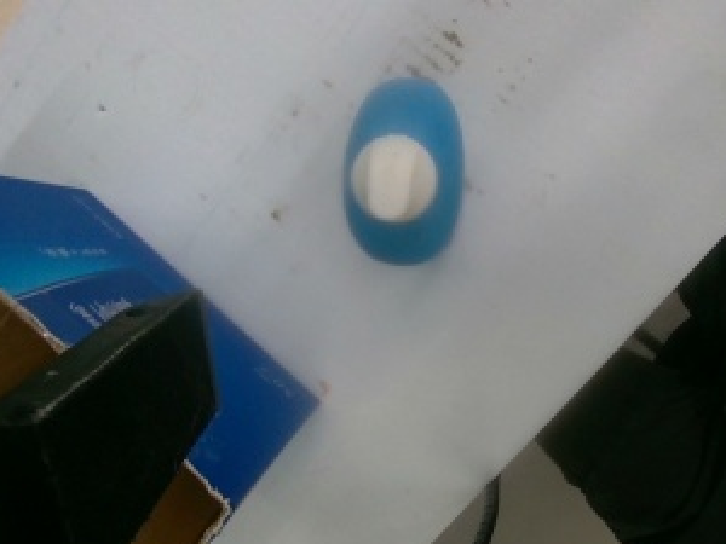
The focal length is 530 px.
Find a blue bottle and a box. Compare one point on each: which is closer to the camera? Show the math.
Blue bottle: pixel (405, 155), depth ≈ 19.4 cm
Box: pixel (27, 264), depth ≈ 27.3 cm
Comparison: 19.4 < 27.3
Closer to the camera: blue bottle
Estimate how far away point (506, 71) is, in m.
0.371
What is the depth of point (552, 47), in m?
0.367
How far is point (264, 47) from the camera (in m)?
0.382
